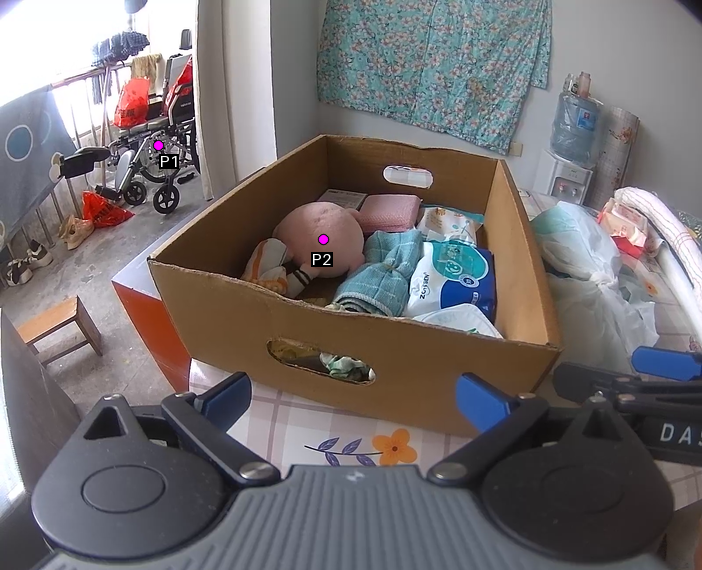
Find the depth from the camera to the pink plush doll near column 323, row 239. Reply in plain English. I'd say 31.0 cm.
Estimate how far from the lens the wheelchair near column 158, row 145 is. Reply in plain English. Estimated at 167.4 cm.
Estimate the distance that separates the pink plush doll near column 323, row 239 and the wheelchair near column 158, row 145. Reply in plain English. Around 211.1 cm.
